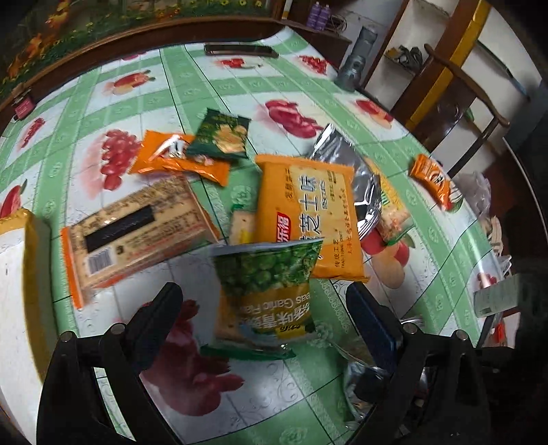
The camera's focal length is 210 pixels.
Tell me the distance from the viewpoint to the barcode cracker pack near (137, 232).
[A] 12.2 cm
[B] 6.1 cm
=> A
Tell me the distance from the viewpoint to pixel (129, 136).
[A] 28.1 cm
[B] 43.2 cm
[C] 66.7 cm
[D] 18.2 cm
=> D
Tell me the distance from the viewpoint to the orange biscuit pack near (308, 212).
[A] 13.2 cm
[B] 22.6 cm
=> A
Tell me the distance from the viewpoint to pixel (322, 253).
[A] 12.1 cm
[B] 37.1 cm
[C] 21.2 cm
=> A
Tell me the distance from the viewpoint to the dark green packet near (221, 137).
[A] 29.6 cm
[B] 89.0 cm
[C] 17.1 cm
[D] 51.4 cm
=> C
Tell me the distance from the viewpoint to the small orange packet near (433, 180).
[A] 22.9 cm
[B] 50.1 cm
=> A
